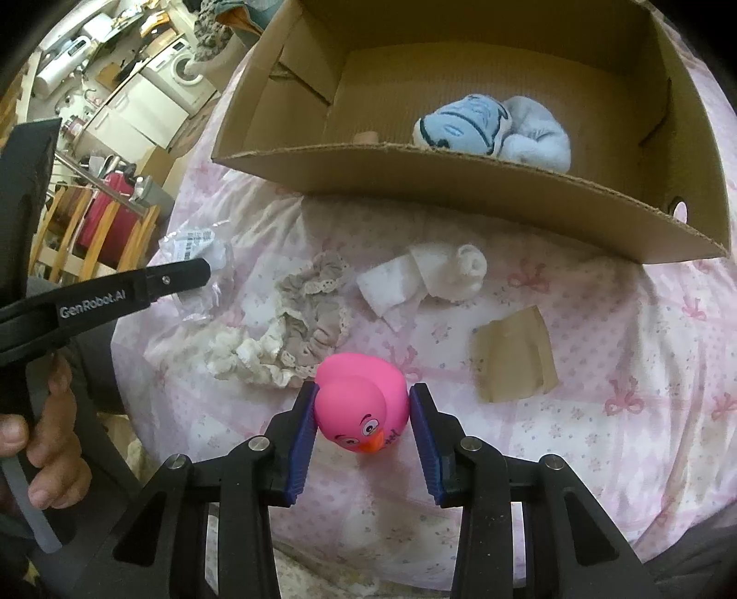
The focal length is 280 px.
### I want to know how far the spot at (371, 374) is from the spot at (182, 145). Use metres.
2.489 metres

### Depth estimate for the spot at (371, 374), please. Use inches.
4.5 inches

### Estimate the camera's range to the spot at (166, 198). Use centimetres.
118.2 centimetres

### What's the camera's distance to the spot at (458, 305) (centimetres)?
15.2 centimetres

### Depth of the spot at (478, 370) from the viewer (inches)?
5.4 inches

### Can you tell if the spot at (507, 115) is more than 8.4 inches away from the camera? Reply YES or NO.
NO

